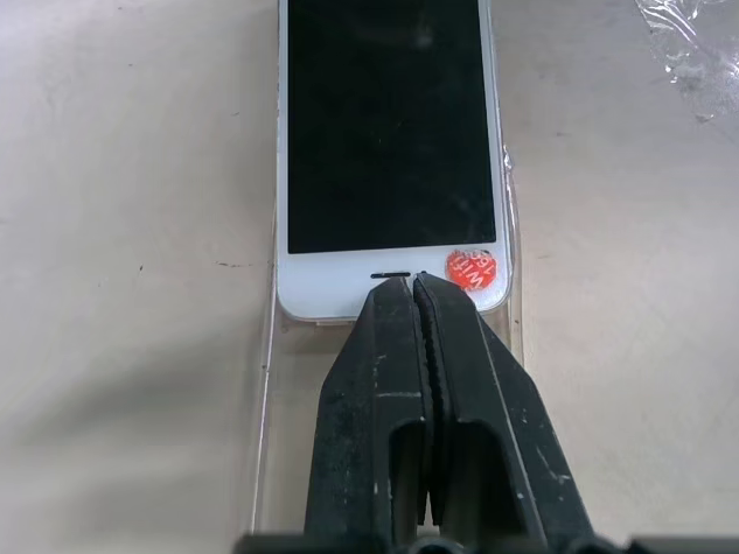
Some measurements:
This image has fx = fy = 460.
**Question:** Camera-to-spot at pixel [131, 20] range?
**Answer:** about 14.7 cm

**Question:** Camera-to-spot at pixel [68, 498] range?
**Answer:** about 10.4 cm

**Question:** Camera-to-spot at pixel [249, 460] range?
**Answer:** about 10.1 cm

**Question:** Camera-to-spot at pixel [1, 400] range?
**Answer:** about 11.5 cm

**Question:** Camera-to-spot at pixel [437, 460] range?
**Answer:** about 6.4 cm

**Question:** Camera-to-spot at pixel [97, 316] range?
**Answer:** about 11.9 cm

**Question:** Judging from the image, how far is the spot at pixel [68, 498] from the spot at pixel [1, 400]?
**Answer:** about 3.3 cm

